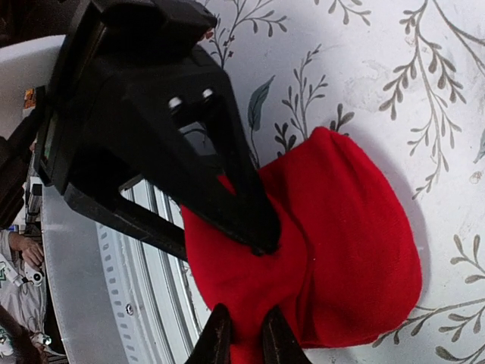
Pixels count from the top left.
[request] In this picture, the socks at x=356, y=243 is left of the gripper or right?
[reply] right
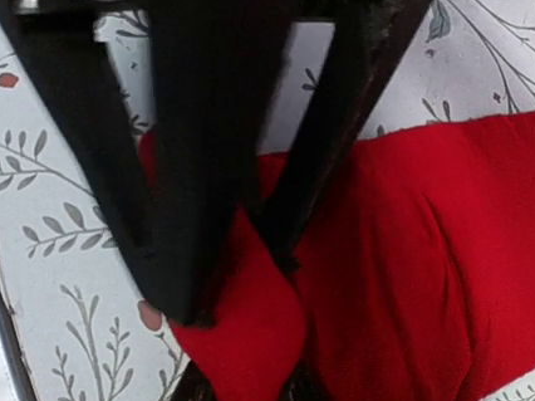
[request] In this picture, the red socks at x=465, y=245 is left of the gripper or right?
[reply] right
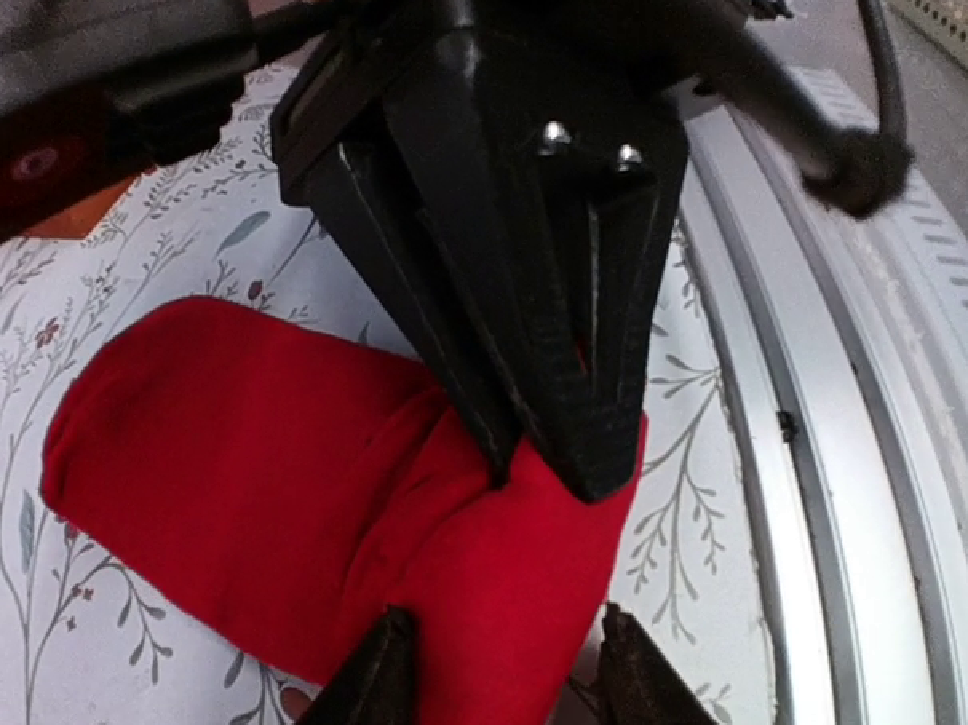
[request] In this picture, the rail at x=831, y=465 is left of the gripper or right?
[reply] right
